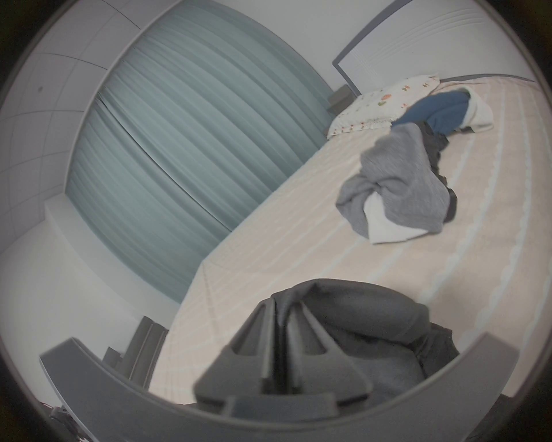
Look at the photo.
The spot at pixel (160, 212) is it farther from camera than the spot at pixel (216, 113)? (Y/N)

Y

Camera distance of the spot at pixel (195, 231)? Report lengths in m. Tell me briefly.

Roughly 1.48 m from the viewpoint.

Who's farther from the camera here, the spot at pixel (197, 153) or the spot at pixel (163, 310)? Tell me briefly.

The spot at pixel (163, 310) is further.

Please compute the straight-line distance between the spot at pixel (163, 310) and the spot at pixel (197, 153). Report lengths in m. Tell me briefly.

That's roughly 2.18 m.

Estimate depth: the spot at pixel (172, 199). Report lengths in m. Tell me briefly.

Maybe 1.32 m.

Work out how far the spot at pixel (143, 198) is from the camera's viewpoint. Report lengths in m. Tell me briefly.

I'd estimate 1.27 m.

